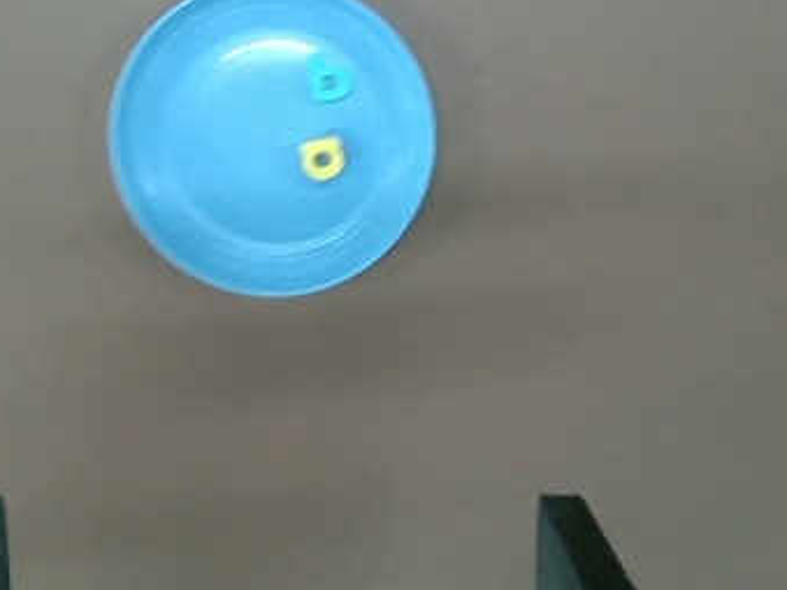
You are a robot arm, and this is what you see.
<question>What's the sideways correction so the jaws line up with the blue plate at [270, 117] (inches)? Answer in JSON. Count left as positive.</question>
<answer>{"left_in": 1.1}</answer>
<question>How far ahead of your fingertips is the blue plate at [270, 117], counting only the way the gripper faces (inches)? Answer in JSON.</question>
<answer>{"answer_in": 16.0}</answer>
